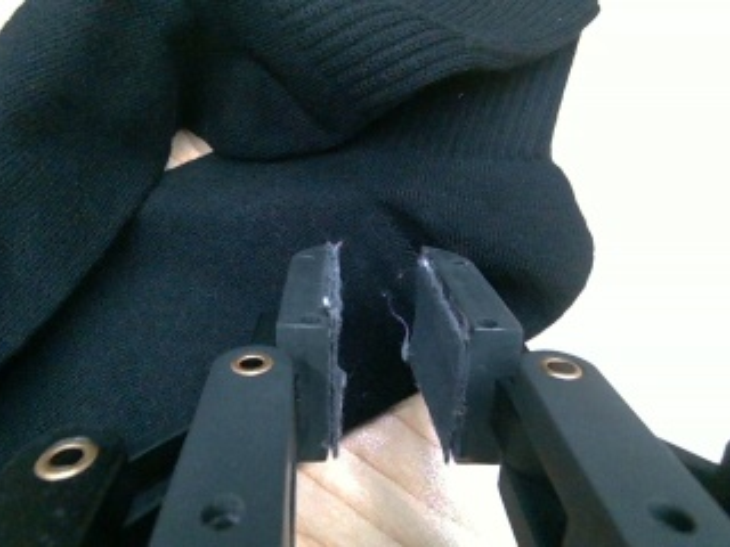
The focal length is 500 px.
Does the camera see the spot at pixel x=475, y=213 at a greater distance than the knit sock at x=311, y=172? No
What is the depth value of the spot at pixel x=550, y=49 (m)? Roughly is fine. About 0.11 metres
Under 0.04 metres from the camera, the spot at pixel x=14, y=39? No
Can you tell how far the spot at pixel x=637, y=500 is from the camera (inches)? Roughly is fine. About 2 inches
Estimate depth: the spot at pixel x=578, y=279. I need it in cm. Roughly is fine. About 10 centimetres
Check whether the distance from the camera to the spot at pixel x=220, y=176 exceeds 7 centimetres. Yes
